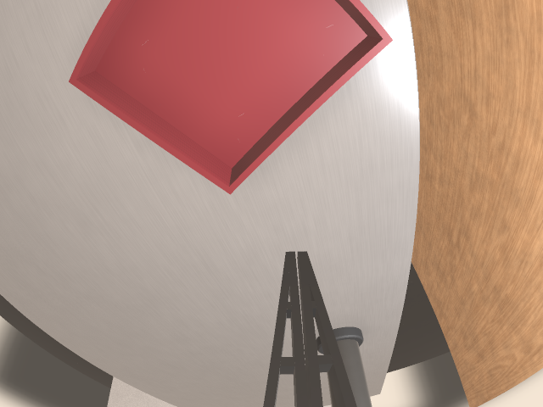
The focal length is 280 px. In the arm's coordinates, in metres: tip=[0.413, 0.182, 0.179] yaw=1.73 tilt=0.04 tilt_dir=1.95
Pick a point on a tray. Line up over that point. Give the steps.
Tray: pixel (224, 72)
Where the gripper would land: (277, 135)
Error right in the picture ≈ -0.040 m
Error up in the picture ≈ 0.057 m
Picture right, in the arm's axes = (cos(yaw), sin(yaw)) = (cos(1.73), sin(1.73)) = (-0.159, 0.987)
Picture up, in the arm's axes = (-sin(yaw), cos(yaw)) = (-0.987, -0.159)
Move = error right × picture right + error up × picture up = -0.040 × (-0.159, 0.987) + 0.057 × (-0.987, -0.159) = (-0.050, -0.049) m
Goal = tip + move = (0.413, 0.182) + (-0.050, -0.049) = (0.363, 0.133) m
Distance to move = √((-0.050)² + (-0.049)²) = 0.070 m
Lined up to begin with (within 0.02 m)? 0.070 ≥ 0.02, so no
